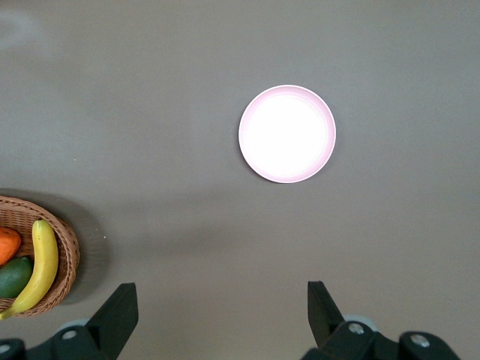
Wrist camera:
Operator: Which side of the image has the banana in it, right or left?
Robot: Left
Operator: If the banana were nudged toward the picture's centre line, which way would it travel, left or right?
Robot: Right
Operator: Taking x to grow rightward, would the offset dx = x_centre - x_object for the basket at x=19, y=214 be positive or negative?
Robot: Positive
